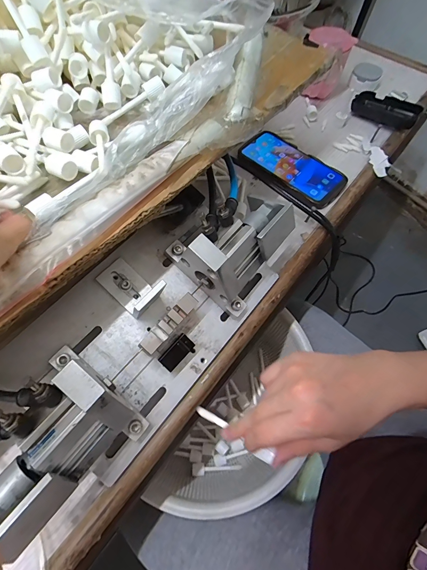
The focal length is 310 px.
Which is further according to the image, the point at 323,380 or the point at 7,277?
the point at 323,380

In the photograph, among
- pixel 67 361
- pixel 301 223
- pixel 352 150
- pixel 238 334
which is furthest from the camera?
pixel 352 150

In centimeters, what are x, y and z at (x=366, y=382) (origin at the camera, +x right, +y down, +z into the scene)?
(12.4, 7.9, 25.8)

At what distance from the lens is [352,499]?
373 millimetres

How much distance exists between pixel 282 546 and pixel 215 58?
544 mm

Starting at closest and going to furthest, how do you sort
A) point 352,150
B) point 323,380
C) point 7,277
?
1. point 7,277
2. point 323,380
3. point 352,150

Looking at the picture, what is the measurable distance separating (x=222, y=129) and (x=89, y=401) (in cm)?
27.0

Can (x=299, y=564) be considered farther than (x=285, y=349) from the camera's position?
No

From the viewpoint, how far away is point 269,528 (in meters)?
0.422

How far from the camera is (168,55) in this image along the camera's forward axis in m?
0.318

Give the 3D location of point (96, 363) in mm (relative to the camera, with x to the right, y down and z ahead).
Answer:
(-116, 77, 307)

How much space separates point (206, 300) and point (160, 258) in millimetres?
71

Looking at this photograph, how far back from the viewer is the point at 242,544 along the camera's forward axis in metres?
0.411

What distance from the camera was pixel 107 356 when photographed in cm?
31.2

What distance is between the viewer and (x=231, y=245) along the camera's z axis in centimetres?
30.9

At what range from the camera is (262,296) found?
0.376 metres

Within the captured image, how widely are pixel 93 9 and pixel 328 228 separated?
1.202 ft

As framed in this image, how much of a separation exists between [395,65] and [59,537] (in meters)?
0.965

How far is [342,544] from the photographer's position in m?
0.353

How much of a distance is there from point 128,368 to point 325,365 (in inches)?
7.36

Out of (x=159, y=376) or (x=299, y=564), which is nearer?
(x=159, y=376)

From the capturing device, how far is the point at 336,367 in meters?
0.263

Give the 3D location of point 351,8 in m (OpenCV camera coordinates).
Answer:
(0.556, -1.118, 1.185)
